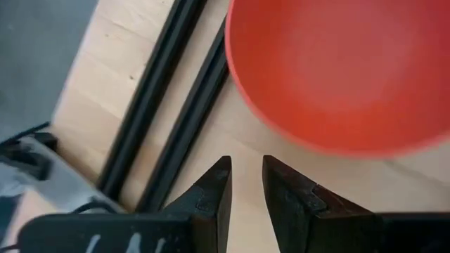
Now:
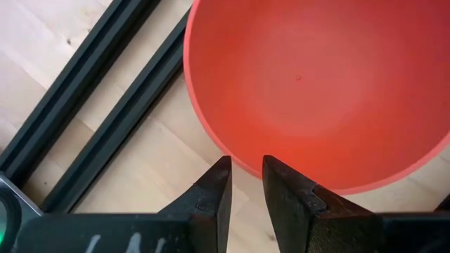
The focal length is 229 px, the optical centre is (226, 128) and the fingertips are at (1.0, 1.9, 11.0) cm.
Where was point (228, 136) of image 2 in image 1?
[281, 120]
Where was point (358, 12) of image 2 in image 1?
out of view
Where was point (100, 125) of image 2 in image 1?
[168, 138]
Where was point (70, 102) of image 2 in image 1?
[141, 124]
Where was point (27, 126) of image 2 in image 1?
[114, 149]
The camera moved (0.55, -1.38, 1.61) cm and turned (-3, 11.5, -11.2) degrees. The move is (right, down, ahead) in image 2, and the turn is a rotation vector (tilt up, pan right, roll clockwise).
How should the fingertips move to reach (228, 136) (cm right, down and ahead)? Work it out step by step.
Match in image 1: (281, 120)
Lens distortion: small
Corrected for the turn = (281, 120) rotated by (3, -11.5, 11.2) degrees = (236, 115)
Shift in y = 115 - 136 = -21 px
Pixels from centre = 115 - 128 = -13 px
Depth = (focal length × move down - pixels from centre × move ahead) / shift = (229 × (-1.38) - (-13) × 1.61) / (-21) = (-316.02 - (-20.93)) / (-21) = -295.09 / (-21) = 14.1 cm
Right of the camera = (x - centre x) × depth / focal length = (228 - 226) × 14.1 / 229 = 0.1 cm
Down from the camera = (y - centre y) × depth / focal length = (136 - 128) × 14.1 / 229 = 0.5 cm
Offset = (right, down, depth) - fingertips = (0.1, 0.5, 14.1) - (1.0, 1.9, 11.0) = (-0.9, -1.4, 3.1) cm
Between the fingers? no
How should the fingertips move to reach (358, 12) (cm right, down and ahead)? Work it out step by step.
Match in image 1: out of view, so can't triangulate
Depth by eye ≈ 16.4 cm
Right of the camera ≈ 9.6 cm
Down from the camera ≈ -8.5 cm
Offset = (right, down, depth) - fingertips = (9.6, -8.5, 16.4) - (1.0, 1.9, 11.0) = (8.6, -10.4, 5.4) cm
Between the fingers? no
